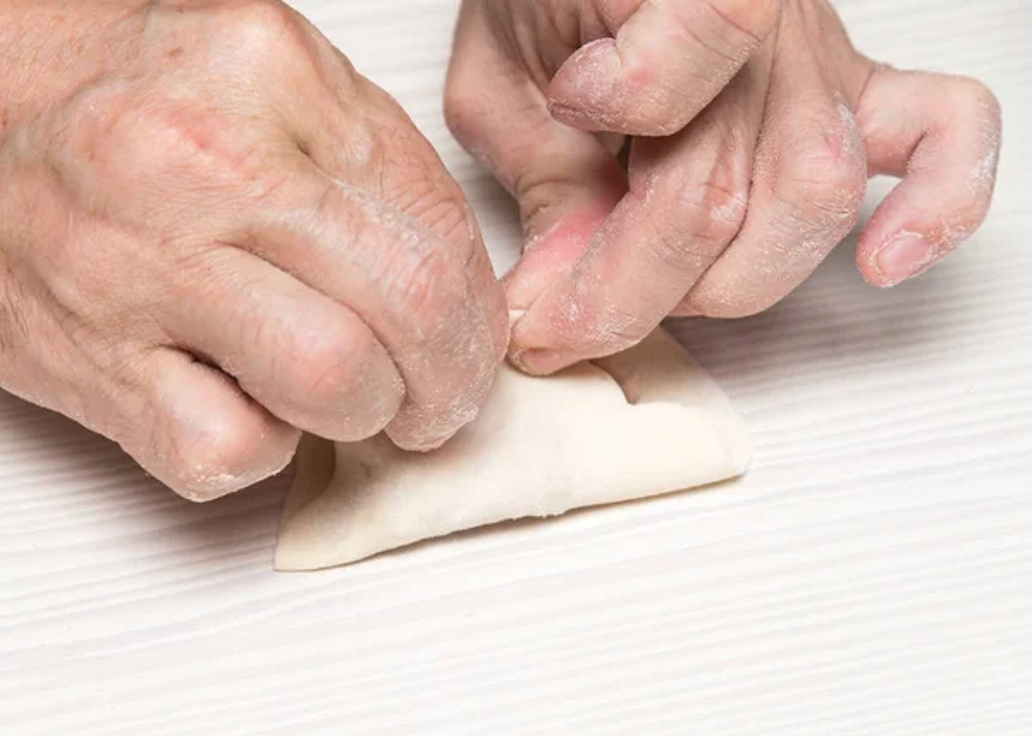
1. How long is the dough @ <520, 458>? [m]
Approx. 0.083 metres
